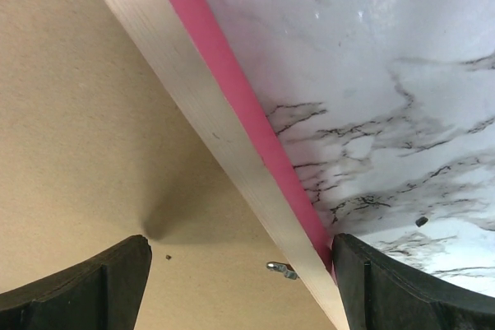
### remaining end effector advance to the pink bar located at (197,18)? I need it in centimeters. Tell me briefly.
Approx. 1.0 cm.

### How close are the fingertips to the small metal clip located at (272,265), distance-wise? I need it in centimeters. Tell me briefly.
Around 2.7 cm, I'd say.

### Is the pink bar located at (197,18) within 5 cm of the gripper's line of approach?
No.

